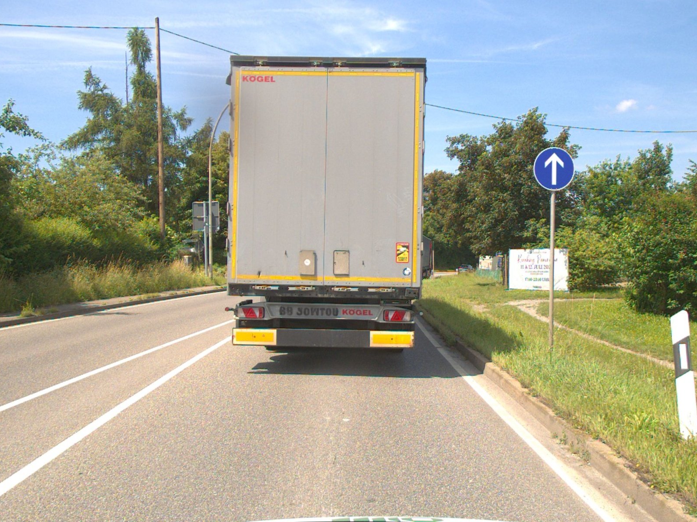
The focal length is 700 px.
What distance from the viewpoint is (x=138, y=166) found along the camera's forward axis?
42.3 meters

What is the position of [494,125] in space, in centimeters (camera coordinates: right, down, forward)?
(785, -699, 3780)

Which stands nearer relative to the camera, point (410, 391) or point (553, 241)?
point (410, 391)

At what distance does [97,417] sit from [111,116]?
35691 mm

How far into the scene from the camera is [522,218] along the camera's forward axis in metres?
35.7

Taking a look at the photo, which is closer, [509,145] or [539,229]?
[539,229]

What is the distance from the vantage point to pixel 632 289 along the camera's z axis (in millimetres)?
21885

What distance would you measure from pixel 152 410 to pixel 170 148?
113 feet

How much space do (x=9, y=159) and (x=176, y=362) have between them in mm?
9362

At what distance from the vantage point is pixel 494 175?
35.4m

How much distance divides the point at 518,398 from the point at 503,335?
408 cm

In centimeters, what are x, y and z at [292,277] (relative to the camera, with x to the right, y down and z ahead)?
(-73, 21, 906)

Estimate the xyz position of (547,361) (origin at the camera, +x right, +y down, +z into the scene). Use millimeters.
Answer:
(2454, 1186, 8669)

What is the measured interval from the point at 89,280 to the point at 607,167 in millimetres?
55460

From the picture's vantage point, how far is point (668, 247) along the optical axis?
18794 mm

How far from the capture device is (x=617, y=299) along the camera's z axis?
25.3 metres

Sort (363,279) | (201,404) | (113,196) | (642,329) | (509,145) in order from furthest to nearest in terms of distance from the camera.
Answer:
(509,145)
(113,196)
(642,329)
(363,279)
(201,404)

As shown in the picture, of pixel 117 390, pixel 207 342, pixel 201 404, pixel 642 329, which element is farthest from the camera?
pixel 642 329

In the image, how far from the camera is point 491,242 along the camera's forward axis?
117 ft

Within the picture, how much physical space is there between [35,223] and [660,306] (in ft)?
62.5

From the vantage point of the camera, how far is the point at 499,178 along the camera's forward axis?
121ft

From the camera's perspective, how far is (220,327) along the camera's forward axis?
15.6 m

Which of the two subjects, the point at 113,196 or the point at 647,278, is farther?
the point at 113,196
